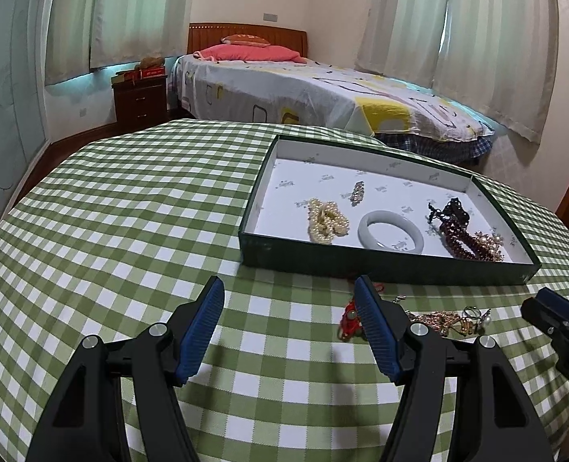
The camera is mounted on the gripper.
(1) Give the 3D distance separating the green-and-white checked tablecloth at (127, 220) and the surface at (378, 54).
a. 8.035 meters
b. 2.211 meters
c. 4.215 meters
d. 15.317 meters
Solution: b
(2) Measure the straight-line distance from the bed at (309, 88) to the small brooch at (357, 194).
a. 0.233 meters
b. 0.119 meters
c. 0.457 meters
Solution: c
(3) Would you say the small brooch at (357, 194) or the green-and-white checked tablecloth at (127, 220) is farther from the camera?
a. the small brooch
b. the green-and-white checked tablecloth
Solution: a
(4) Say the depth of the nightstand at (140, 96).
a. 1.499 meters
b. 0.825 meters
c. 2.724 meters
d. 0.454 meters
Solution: a
